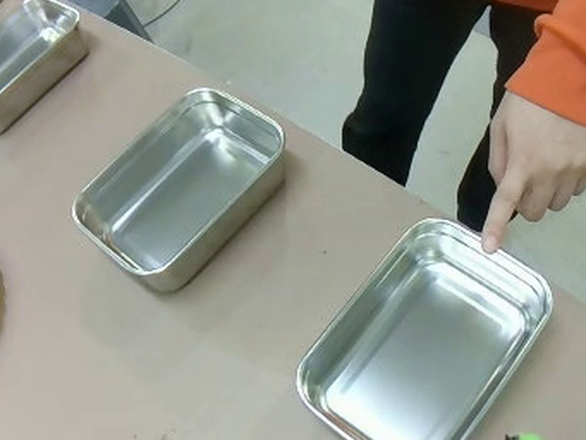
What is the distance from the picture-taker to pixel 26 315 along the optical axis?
554 millimetres

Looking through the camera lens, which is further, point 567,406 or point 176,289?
point 176,289

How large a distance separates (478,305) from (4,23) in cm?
66.9

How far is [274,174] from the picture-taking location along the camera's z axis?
0.554 metres

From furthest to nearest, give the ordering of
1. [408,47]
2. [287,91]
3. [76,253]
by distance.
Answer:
[287,91]
[408,47]
[76,253]

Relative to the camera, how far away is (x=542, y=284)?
43.8cm

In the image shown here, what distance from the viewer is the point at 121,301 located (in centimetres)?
54.7

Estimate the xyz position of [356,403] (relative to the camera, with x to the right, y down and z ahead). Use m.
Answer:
(0.050, 0.143, 0.470)

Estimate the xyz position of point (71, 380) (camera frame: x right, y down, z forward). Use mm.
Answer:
(-197, 139, 513)

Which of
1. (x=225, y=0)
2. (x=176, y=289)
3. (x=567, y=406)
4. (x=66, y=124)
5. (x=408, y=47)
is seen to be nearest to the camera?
(x=567, y=406)

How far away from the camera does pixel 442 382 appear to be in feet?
1.540

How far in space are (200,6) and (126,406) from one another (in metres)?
1.959

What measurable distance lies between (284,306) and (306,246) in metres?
0.060

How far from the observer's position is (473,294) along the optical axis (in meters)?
0.500

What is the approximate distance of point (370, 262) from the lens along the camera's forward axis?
0.530 m

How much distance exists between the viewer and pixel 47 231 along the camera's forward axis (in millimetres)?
602

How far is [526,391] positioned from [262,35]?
5.914 ft

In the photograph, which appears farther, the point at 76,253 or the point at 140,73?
the point at 140,73

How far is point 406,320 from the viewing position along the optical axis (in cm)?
50.1

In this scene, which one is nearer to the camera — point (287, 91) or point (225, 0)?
point (287, 91)

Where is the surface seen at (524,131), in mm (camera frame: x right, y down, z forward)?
(179, -71, 457)

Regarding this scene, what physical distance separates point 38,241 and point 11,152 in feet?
0.470

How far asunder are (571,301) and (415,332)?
13.8cm
